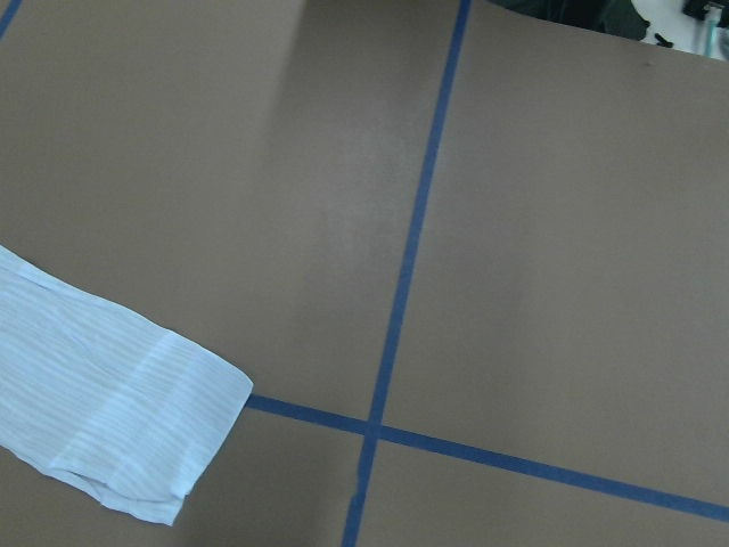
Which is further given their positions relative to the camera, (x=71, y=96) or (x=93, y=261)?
(x=71, y=96)

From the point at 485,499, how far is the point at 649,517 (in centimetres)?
11.7

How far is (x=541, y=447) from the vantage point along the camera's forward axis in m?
0.38

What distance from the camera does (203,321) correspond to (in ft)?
1.30

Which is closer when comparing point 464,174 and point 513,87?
point 464,174

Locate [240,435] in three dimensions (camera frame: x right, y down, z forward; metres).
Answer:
(-0.088, 0.116, 0.372)

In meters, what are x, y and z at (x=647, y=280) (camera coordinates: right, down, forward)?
(0.226, 0.007, 0.423)

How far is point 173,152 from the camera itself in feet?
1.44

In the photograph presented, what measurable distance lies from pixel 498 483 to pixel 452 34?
387 millimetres

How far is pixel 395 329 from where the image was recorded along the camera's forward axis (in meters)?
0.40

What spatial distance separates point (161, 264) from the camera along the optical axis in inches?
16.05

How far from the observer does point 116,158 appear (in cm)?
43.4

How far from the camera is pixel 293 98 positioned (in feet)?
1.51

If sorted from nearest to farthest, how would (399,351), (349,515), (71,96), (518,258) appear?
(349,515)
(399,351)
(518,258)
(71,96)

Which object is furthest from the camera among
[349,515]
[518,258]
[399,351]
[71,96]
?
[71,96]

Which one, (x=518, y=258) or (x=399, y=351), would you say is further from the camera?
(x=518, y=258)

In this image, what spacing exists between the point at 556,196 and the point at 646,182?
0.266 ft

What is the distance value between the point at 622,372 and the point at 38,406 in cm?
42.7

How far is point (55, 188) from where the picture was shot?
1.388ft

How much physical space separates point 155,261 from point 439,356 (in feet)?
0.75

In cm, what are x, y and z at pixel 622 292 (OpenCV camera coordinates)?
(20.4, 1.6, 41.8)

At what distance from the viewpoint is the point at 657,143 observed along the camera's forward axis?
0.46m

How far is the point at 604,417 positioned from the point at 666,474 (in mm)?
57
